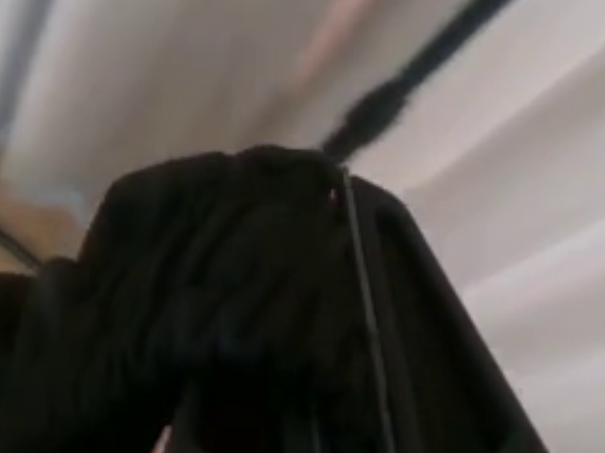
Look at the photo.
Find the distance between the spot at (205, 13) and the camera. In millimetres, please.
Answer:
847 millimetres
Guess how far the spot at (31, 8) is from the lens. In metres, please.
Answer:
0.984 metres
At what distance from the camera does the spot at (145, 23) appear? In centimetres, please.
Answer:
94.5 centimetres
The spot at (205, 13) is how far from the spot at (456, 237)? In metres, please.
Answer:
0.374 metres
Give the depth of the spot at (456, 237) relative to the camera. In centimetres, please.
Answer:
93.3 centimetres
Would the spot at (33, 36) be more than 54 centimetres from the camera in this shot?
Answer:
Yes
